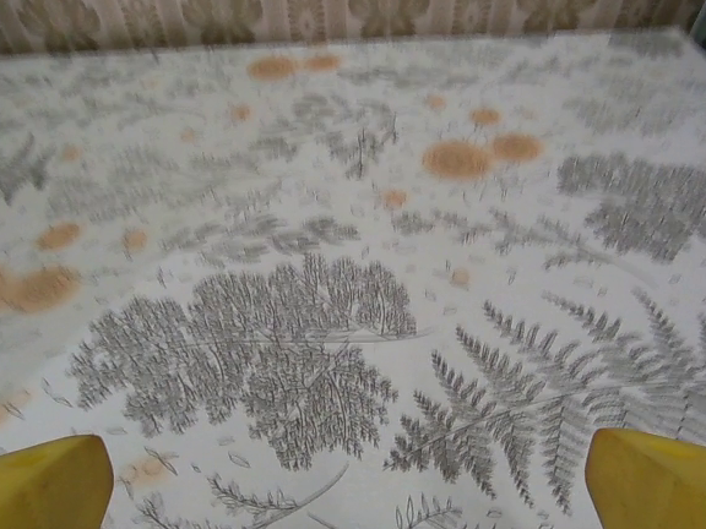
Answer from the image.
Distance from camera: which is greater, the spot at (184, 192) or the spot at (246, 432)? Farther: the spot at (184, 192)
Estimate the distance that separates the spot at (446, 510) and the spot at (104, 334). 6.6 inches or so.
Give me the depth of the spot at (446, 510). That's 6.6 inches.
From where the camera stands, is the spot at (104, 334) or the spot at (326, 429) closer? The nearer one is the spot at (326, 429).
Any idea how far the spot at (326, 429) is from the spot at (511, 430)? Roughly 2.8 inches in a straight line.
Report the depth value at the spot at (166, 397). Somewhere near 7.8 inches.
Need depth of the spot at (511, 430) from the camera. Roughly 7.3 inches.
